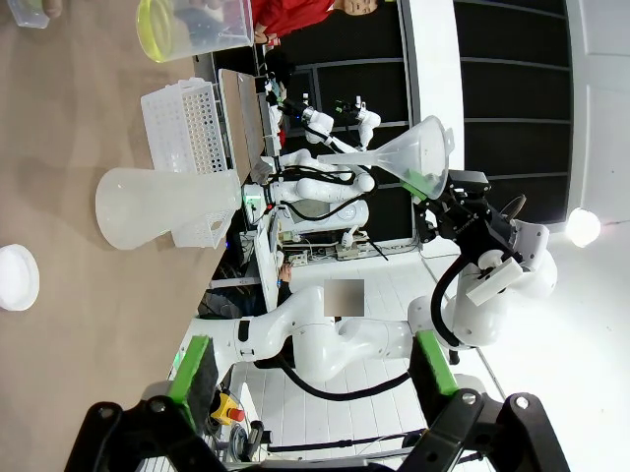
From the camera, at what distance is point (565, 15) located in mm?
3498

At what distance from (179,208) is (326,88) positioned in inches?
168.00

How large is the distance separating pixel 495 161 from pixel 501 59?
1474 millimetres

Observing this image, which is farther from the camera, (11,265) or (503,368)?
(503,368)

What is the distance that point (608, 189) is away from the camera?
3692mm

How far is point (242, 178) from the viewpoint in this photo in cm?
184.3

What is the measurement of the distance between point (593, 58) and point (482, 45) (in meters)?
1.740

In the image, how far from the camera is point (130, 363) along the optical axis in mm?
386

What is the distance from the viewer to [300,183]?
1900 millimetres

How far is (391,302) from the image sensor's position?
160.43 inches

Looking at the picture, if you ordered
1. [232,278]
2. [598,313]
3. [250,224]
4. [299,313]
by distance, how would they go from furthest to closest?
[598,313] > [232,278] > [250,224] > [299,313]

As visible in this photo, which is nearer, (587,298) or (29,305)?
(29,305)

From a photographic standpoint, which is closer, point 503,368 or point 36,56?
point 36,56

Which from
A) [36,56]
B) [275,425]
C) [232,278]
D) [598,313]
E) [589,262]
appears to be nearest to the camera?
[36,56]

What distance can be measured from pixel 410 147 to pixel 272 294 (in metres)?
1.920

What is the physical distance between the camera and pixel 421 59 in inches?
145.27

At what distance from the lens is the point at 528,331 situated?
3246mm

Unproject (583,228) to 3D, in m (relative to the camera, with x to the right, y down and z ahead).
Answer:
(2.305, -0.116, 2.431)

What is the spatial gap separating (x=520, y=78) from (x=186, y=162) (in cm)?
513.3

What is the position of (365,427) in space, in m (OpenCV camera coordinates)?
(0.420, 1.492, 2.589)

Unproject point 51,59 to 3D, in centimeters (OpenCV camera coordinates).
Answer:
(-27.2, -19.0, 26.2)

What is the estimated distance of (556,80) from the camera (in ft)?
13.091

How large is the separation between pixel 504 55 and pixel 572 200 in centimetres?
258.1
